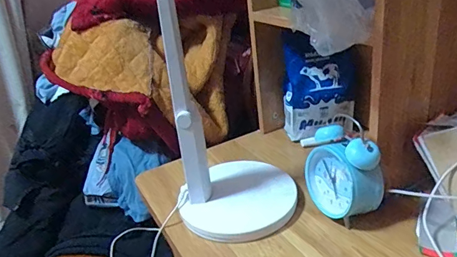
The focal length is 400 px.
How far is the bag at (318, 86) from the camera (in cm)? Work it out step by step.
Opposite edges: (297, 31), (299, 140)
True span: about 22.0 cm
Apparent span = sqrt((299 - 297)^2 + (140 - 31)^2) = 109 px
Distance = focal length * true span / apparent span = 400 * 22.0 / 109 = 80.7 cm
